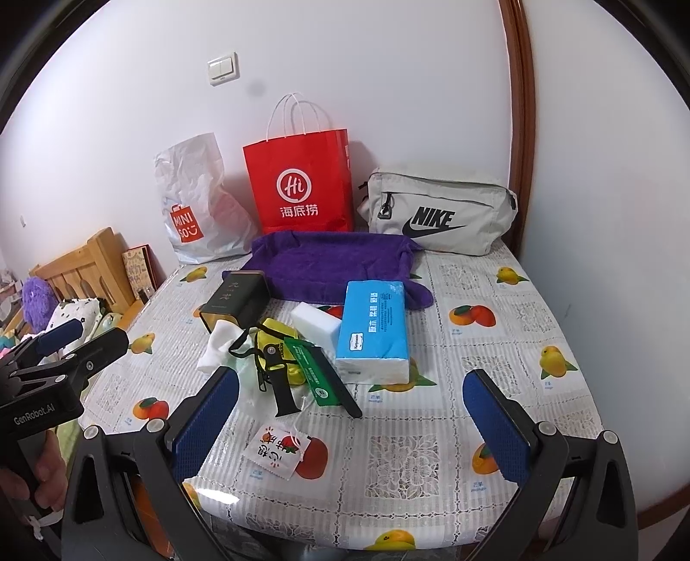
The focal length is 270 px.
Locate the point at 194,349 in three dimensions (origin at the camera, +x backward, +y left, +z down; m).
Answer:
(-0.404, 0.276, 0.099)

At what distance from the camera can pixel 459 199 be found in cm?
53.1

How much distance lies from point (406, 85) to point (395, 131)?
0.139 metres

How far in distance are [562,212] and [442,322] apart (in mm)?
444

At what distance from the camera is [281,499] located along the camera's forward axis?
21.5cm

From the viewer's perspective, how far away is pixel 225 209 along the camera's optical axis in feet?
1.879

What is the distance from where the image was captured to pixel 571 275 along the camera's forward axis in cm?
46.7

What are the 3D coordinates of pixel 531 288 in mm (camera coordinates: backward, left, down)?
(-458, -375, -10)

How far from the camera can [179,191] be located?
0.494 meters

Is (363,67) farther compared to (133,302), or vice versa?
(133,302)

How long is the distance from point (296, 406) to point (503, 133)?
32.30 inches

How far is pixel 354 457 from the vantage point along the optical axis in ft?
0.836

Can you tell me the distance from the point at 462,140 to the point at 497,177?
0.503 ft

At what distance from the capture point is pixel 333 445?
0.883 ft

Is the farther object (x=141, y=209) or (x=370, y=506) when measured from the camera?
(x=141, y=209)

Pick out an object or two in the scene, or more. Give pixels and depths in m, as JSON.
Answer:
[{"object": "blue tissue pack", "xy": [373, 328], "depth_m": 0.334}, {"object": "dark tea tin", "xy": [237, 302], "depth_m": 0.397}, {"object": "green packet", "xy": [315, 376], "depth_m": 0.325}, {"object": "white sock", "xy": [216, 350], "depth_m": 0.321}, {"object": "small white sachet", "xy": [278, 449], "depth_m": 0.259}, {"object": "white sponge block", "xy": [315, 319], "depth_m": 0.371}]

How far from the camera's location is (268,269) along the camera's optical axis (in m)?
0.570

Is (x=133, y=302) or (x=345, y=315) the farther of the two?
(x=133, y=302)
